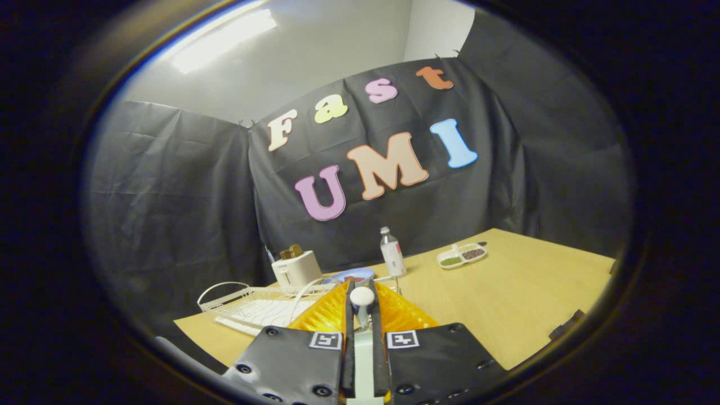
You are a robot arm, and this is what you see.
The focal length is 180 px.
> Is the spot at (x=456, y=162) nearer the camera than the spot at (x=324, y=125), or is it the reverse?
The spot at (x=456, y=162)
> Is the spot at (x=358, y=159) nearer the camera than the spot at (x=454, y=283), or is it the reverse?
The spot at (x=454, y=283)
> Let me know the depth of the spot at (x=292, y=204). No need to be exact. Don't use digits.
One hundred eleven centimetres
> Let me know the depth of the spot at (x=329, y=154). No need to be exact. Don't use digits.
One hundred two centimetres
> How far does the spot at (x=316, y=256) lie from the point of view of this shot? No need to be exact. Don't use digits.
One hundred seven centimetres
